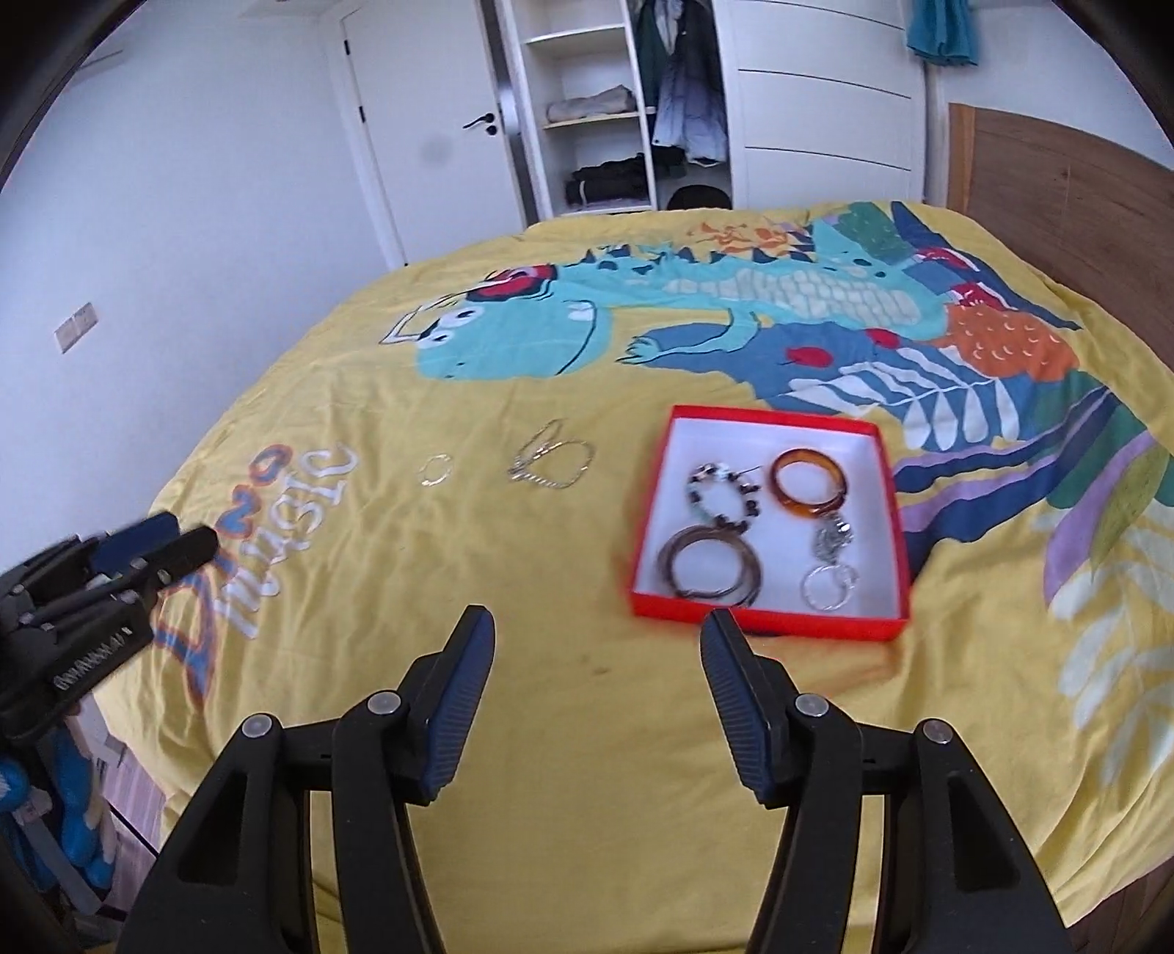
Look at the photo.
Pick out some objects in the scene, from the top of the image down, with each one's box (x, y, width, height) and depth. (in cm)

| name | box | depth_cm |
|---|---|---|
| red and white box | [630, 405, 279, 236] | 28.5 |
| brown bangle | [770, 448, 77, 70] | 35.4 |
| black and white beaded bracelet | [687, 463, 74, 71] | 40.0 |
| amber bracelet | [657, 525, 106, 82] | 33.1 |
| silver ring | [801, 564, 57, 49] | 31.4 |

